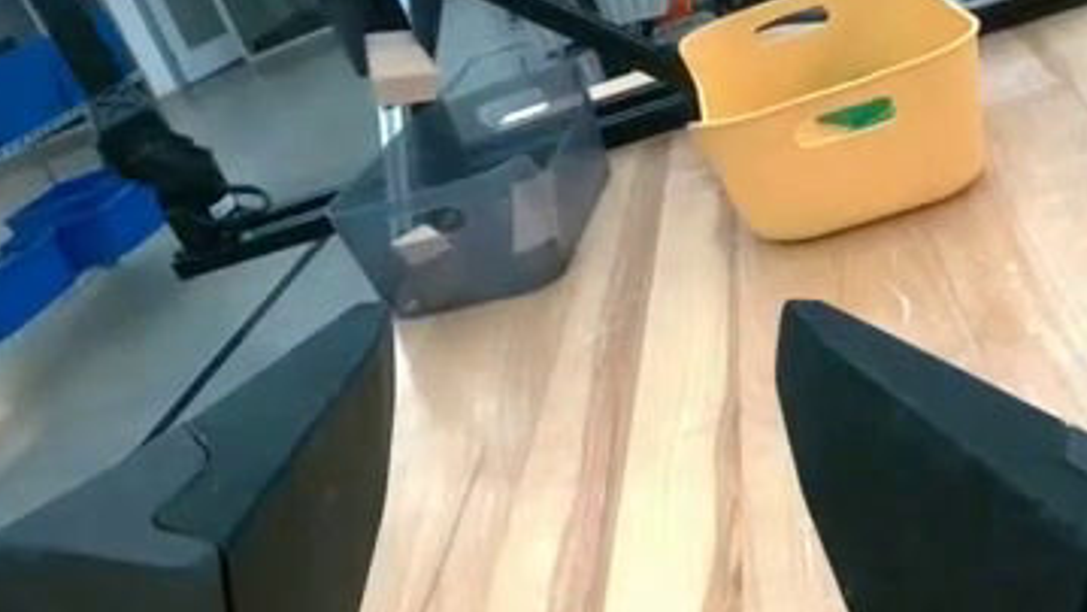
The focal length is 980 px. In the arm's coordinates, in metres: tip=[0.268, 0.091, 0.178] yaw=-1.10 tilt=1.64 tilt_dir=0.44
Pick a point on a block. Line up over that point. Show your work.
Block: pixel (398, 71)
Going straight down, the gripper lands: below the image
Offset right in the image: about -0.064 m
Offset up in the image: about 0.378 m
Image right, in the arm's axes = (cos(yaw), sin(yaw)) = (cos(-1.10), sin(-1.10)) = (0.454, -0.891)
Image up, in the arm's axes = (-sin(yaw), cos(yaw)) = (0.891, 0.454)
Move = offset right * image right + offset up * image up = -0.064 * (0.454, -0.891) + 0.378 * (0.891, 0.454) = (0.308, 0.229) m
New position = tip + move = (0.268, 0.091) + (0.308, 0.229) = (0.576, 0.320) m
Distance to move = sqrt(0.308^2 + 0.229^2) = 0.384 m
Lined up to begin with (within 0.02 m)? 0.384 >= 0.02, so no
